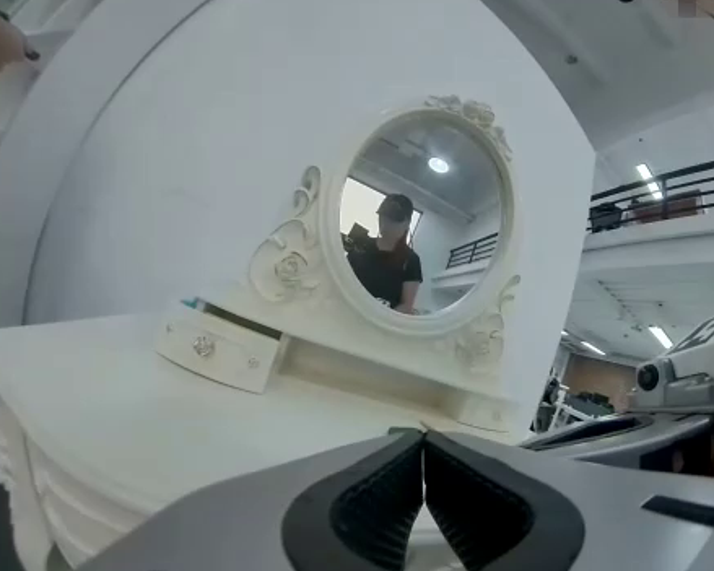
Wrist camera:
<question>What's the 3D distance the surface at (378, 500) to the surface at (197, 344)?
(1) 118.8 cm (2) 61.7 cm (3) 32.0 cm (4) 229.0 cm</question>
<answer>(3)</answer>
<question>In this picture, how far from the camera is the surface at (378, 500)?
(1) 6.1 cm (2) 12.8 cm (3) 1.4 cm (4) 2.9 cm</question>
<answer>(1)</answer>
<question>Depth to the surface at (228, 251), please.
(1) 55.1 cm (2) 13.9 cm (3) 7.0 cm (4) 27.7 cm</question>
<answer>(1)</answer>
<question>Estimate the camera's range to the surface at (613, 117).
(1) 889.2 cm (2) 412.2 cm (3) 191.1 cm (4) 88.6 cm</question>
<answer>(3)</answer>
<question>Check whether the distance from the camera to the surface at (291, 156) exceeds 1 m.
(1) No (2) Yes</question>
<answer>(1)</answer>
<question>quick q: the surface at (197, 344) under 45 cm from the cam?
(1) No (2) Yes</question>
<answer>(2)</answer>
